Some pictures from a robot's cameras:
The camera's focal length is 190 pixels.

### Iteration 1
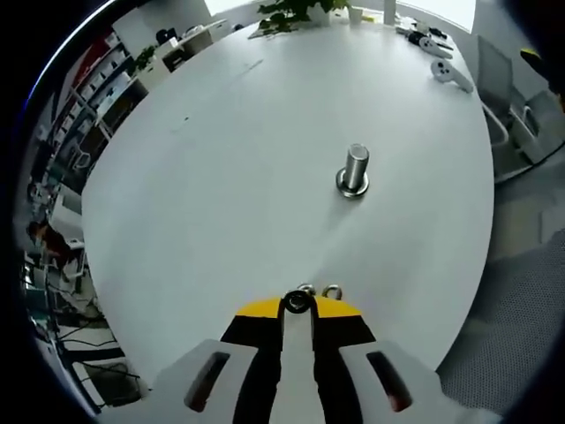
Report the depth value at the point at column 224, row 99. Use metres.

0.310 metres


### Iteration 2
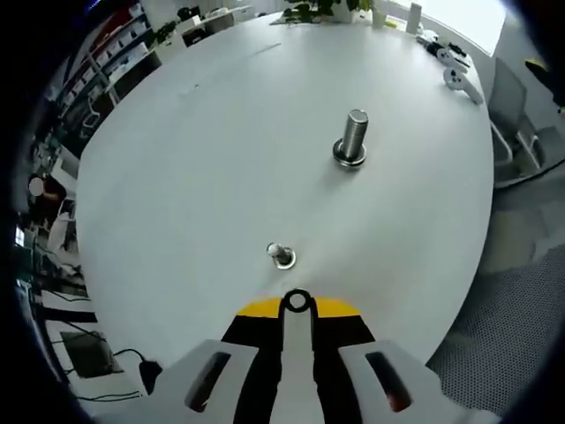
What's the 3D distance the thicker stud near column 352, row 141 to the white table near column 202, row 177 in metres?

0.175 metres

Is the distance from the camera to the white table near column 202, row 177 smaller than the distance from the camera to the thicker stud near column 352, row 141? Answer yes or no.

no


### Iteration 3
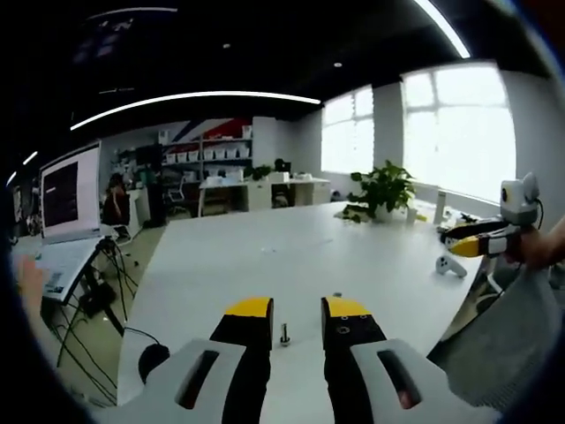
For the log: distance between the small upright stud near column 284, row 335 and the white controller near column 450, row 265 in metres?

0.556 metres

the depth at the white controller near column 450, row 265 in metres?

0.437 metres

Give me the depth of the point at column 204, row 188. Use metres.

2.808 metres

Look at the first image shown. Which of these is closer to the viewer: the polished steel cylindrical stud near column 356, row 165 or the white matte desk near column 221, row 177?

the polished steel cylindrical stud

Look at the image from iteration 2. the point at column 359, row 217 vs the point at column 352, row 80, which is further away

the point at column 352, row 80

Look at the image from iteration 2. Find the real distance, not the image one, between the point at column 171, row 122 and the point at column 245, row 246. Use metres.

0.284 metres

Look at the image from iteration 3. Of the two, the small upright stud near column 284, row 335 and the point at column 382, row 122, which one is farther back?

the point at column 382, row 122

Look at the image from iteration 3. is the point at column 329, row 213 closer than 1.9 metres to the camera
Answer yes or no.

yes

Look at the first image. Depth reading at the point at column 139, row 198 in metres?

0.266 metres

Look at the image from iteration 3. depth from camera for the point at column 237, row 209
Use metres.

3.829 metres

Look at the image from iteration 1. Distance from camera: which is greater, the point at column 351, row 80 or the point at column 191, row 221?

the point at column 351, row 80

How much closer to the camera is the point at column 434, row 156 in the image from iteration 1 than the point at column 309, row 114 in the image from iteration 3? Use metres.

4.369 metres

